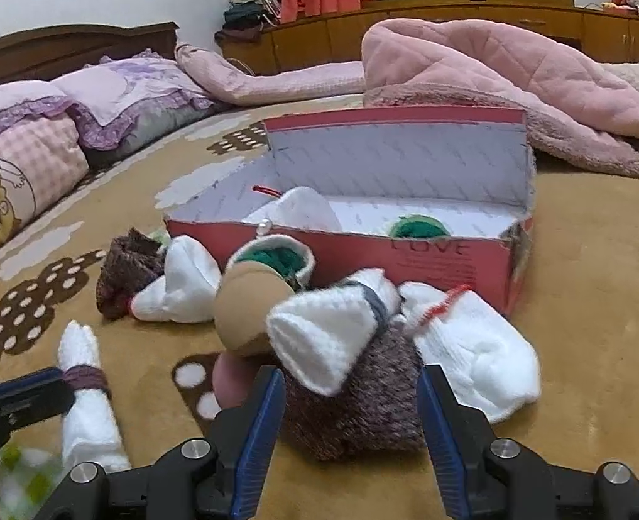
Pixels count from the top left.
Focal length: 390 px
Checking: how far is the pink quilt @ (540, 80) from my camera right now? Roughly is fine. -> About 42 cm
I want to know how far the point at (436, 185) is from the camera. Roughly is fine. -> About 35 cm
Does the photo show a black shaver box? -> No
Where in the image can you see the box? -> (415, 244)
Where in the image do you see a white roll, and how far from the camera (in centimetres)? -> (333, 338), 13 cm
